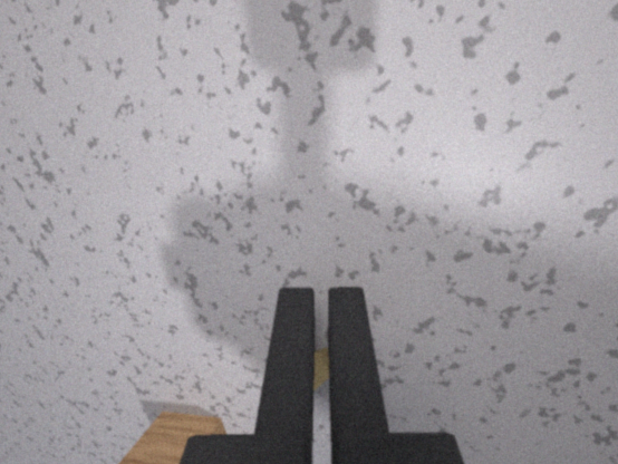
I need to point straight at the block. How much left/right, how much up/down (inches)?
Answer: Lining the jaws up with the block requires a translation of 3.0 inches to the left and 3.3 inches down.
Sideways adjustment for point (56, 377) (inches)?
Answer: The side-to-side move that centers the gripper on point (56, 377) is 6.2 inches to the left.
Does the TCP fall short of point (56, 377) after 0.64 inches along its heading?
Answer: Yes.
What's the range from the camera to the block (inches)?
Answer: The range from the camera to the block is 5.3 inches.
